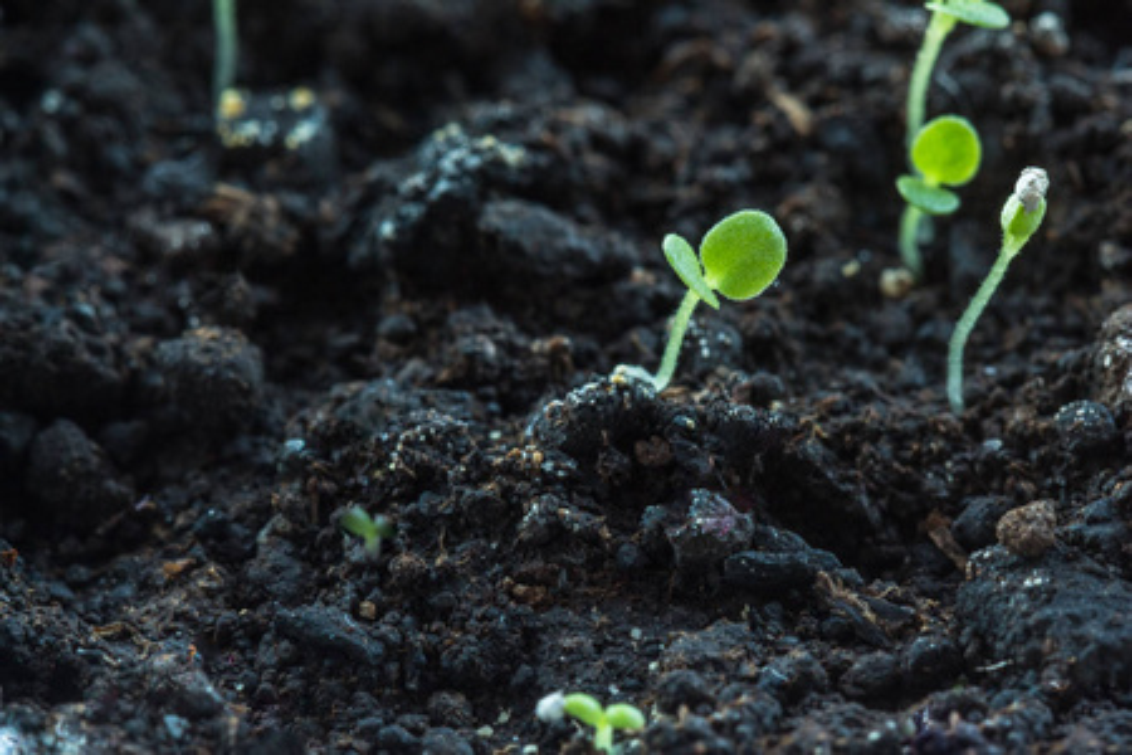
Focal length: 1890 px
### Compare the depth of the thin green stem at (969, 325) and point (290, 44); which is closer to the camera?
thin green stem at (969, 325)

### How long would a straight line from the thin green stem at (969, 325) to point (894, 544) be? In centimeters, please. Number only.
1.5

### Estimate depth: the tiny sprout at (1012, 245). In centimeters, please. Number only.
11.2

### Range to the pair of cotyledon leaves at (730, 257)? In centimeters, please. Number only.
11.0

### Estimate how far from the lens point (894, 544) is. In centimeters, please. Number only.
11.1

### Could you estimate how far point (355, 451) is from the camera? In centimeters, please. Number only.
11.4

### If you measured straight from point (1098, 648) to the tiny sprout at (1012, 245) with a ruler, what would you get? In centimeters, please. Number only.
2.7

### Tell me the distance from the viewpoint to point (1098, 648). In centimeters, please. Number only.
9.6

